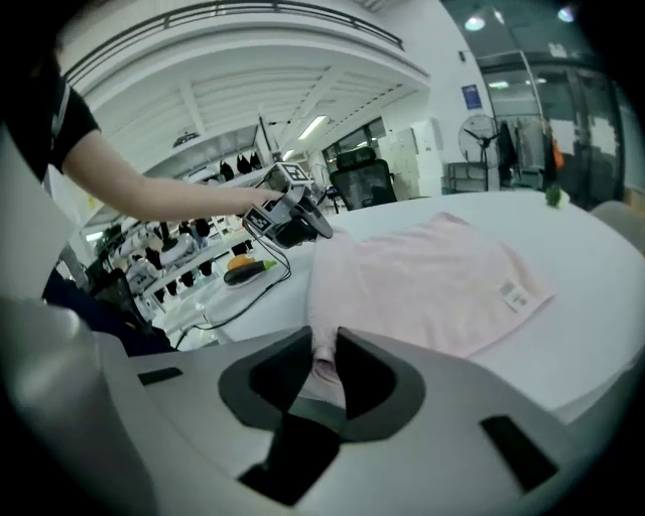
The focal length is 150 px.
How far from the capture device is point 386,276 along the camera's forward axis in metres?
0.221

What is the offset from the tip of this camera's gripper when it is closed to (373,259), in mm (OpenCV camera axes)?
(97, -47, 164)

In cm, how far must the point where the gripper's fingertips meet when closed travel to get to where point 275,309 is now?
16.4

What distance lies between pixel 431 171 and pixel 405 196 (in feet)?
2.611

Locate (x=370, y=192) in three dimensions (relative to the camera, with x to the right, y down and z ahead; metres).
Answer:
(0.379, -0.520, 1.168)

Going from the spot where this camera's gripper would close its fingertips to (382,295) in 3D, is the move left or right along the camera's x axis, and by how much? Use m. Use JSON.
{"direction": "right", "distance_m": 0.079}

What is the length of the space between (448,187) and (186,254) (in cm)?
393.5

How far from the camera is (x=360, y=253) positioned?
300 mm

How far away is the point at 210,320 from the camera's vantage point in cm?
28.4

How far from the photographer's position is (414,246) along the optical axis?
26.5 centimetres

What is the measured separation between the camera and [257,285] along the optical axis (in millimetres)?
342

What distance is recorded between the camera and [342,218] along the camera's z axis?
627 millimetres

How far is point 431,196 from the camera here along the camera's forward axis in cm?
248.7

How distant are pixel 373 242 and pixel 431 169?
312.9 cm

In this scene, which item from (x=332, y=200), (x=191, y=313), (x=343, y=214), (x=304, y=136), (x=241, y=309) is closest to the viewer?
(x=241, y=309)

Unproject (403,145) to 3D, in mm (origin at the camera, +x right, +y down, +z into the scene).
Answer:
(1610, -2245, 2474)

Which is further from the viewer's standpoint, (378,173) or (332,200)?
(332,200)

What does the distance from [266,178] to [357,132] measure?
5.139 m

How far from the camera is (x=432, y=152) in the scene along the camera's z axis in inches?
82.09

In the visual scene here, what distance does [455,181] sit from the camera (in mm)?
2233

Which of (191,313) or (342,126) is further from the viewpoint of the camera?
(342,126)

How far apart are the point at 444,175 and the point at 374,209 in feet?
9.427

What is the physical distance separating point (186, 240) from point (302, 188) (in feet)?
4.503

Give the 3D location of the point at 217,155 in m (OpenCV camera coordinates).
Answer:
(-1.074, -1.008, 1.171)

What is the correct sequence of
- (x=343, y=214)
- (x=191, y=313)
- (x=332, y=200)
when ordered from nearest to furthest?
(x=343, y=214), (x=191, y=313), (x=332, y=200)

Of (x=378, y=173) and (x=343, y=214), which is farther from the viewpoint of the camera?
(x=378, y=173)

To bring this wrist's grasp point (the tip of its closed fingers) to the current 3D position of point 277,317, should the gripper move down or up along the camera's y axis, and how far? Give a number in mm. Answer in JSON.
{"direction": "down", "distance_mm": 46}
